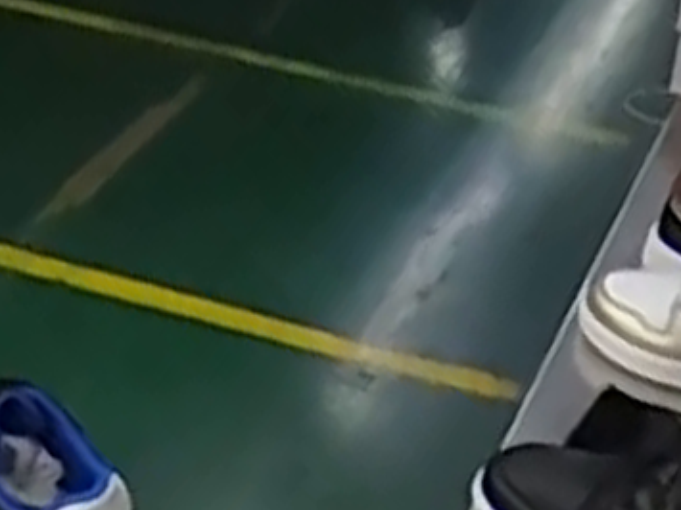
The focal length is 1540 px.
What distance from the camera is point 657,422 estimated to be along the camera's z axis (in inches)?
36.78

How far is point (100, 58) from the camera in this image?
1383 mm

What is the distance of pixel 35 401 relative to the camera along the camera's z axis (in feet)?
2.64

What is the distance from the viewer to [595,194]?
1.16 metres

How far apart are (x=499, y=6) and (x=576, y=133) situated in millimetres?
374

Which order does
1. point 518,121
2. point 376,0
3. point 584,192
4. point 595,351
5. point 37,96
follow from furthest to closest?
1. point 376,0
2. point 37,96
3. point 518,121
4. point 584,192
5. point 595,351

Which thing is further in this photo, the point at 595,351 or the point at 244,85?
the point at 244,85

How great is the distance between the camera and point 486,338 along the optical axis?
3.231 feet

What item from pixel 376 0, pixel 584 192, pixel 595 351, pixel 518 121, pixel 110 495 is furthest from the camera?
pixel 376 0

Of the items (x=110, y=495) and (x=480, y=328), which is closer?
(x=110, y=495)

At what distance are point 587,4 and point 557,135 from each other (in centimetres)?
30.5

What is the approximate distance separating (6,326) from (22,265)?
34.0 centimetres

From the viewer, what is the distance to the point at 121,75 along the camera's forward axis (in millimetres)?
1381

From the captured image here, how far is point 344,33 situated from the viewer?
5.698ft

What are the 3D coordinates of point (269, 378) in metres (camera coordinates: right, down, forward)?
(-0.064, 0.113, 1.409)

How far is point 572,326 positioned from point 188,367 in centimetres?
55.5

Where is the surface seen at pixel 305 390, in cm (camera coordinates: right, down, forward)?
(-3.1, 12.3, 140.7)

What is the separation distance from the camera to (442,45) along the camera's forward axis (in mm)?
1673

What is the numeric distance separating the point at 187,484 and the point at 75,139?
349 millimetres

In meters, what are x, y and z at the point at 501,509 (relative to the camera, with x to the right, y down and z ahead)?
(0.083, 0.130, 0.787)

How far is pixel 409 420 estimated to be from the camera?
54.86 inches

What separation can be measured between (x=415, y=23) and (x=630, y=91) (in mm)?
450

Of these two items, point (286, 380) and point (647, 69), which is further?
point (286, 380)
